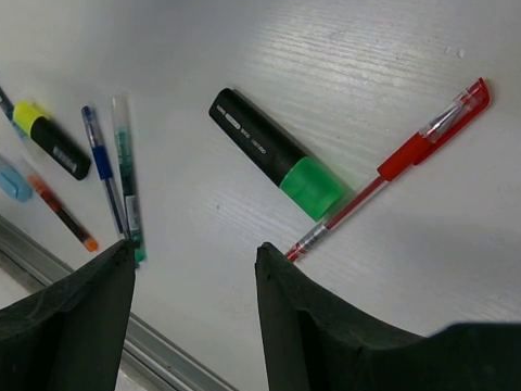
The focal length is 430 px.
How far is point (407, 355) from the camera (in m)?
0.04
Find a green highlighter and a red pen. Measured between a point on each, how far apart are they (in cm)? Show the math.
Green highlighter: pixel (305, 181), depth ≈ 25.4 cm
Red pen: pixel (472, 101), depth ≈ 20.6 cm
Difference across the image ≈ 8.0 cm
Depth difference = 25.4 - 20.6 = 4.8 cm
Distance = √(difference across the image² + depth difference²) = √(8.0² + 4.8²) = 9.3 cm
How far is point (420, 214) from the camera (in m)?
0.23
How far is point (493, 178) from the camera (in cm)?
21.0
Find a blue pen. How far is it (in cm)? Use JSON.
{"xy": [93, 130], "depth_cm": 37.7}
